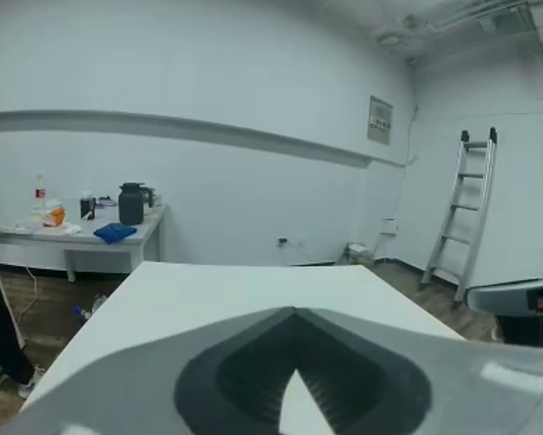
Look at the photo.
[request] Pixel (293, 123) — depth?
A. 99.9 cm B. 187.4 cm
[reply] B
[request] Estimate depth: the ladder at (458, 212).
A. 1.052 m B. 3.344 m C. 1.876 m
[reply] C
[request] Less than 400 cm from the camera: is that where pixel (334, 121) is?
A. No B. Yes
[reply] B
